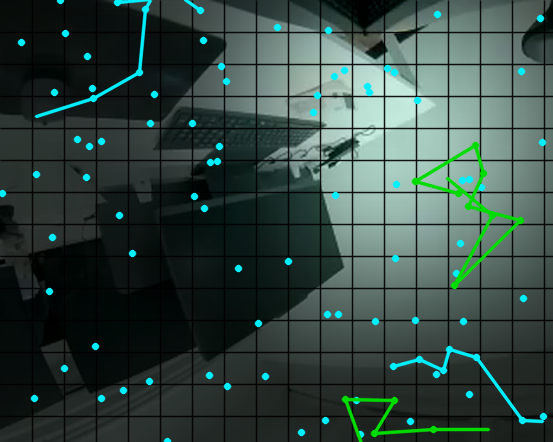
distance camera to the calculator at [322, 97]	47.2 cm.
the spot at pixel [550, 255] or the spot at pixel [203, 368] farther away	The spot at pixel [203, 368].
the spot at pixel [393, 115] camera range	80.1 cm.
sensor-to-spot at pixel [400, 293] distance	181.0 cm.
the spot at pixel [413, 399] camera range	211.9 cm.
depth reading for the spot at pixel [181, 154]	58.5 cm.
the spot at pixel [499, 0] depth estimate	4.2 cm.
